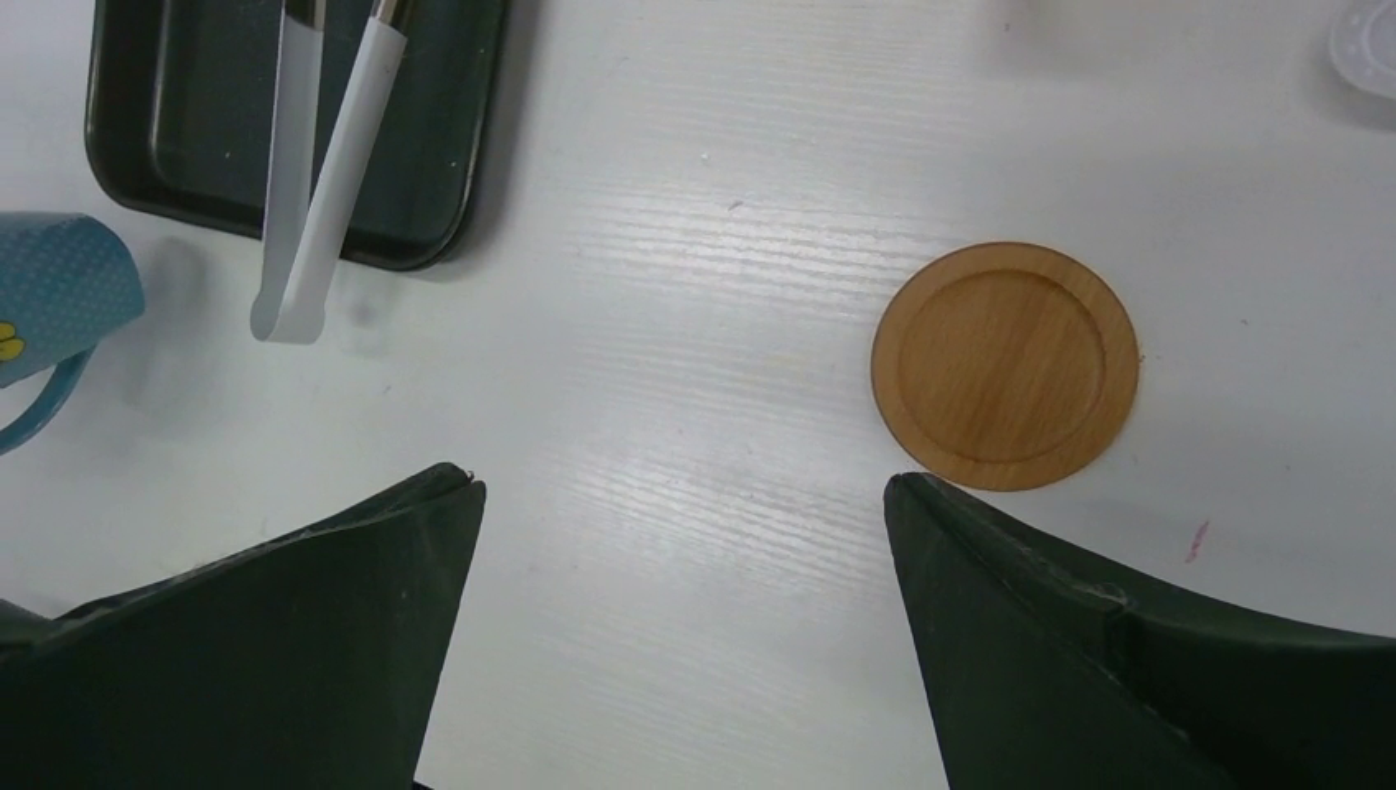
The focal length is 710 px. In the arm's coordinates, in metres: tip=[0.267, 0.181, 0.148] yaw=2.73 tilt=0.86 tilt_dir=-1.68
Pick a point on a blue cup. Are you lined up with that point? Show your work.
Blue cup: pixel (69, 280)
Where the gripper would land if lowered vertically: (800, 416)
Offset right in the image ≈ -0.344 m
Offset up in the image ≈ 0.057 m
Image right, in the arm's axes = (cos(yaw), sin(yaw)) = (cos(2.73), sin(2.73)) = (-0.916, 0.400)
Image up, in the arm's axes = (-sin(yaw), cos(yaw)) = (-0.400, -0.916)
Move = offset right × image right + offset up × image up = -0.344 × (-0.916, 0.400) + 0.057 × (-0.400, -0.916) = (0.292, -0.190) m
Target = tip + move = (0.267, 0.181) + (0.292, -0.190) = (0.559, -0.009) m
Distance to move = √(0.292² + (-0.190)²) = 0.348 m
Lined up (within 0.02 m)? 0.348 ≥ 0.02, so no
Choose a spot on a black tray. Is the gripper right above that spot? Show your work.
Black tray: pixel (181, 81)
Where the gripper would land if lowered vertically: (800, 416)
Offset right in the image ≈ -0.333 m
Offset up in the image ≈ 0.167 m
Image right, in the arm's axes = (cos(yaw), sin(yaw)) = (cos(2.73), sin(2.73)) = (-0.916, 0.400)
Image up, in the arm's axes = (-sin(yaw), cos(yaw)) = (-0.400, -0.916)
Move = offset right × image right + offset up × image up = -0.333 × (-0.916, 0.400) + 0.167 × (-0.400, -0.916) = (0.238, -0.286) m
Target = tip + move = (0.267, 0.181) + (0.238, -0.286) = (0.505, -0.105) m
Distance to move = √(0.238² + (-0.286)²) = 0.372 m
Lined up (within 0.02 m)? 0.372 ≥ 0.02, so no
